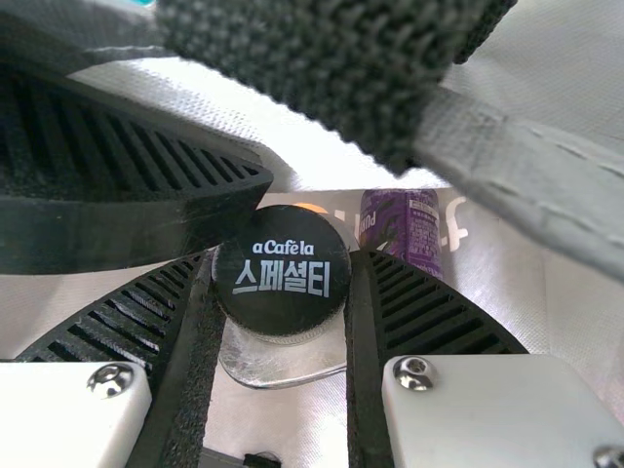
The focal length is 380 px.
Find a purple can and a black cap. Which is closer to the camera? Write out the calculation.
Purple can: pixel (400, 219), depth ~ 24.2 cm
Black cap: pixel (283, 273), depth ~ 10.3 cm
Depths: 10.3 < 24.2
Closer: black cap
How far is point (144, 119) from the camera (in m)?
0.09
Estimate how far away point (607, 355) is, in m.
0.23
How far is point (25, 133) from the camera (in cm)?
6.9
